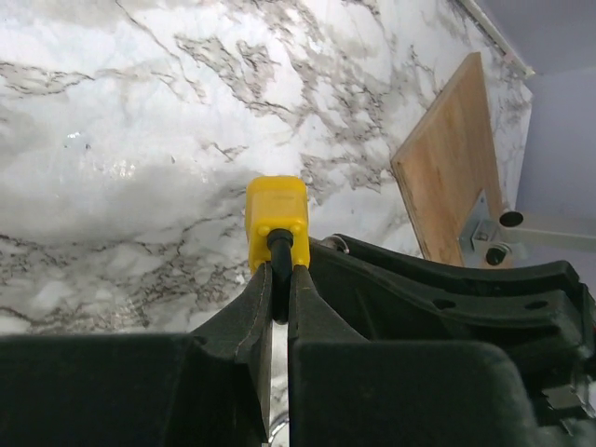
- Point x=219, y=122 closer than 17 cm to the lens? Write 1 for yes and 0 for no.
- 0
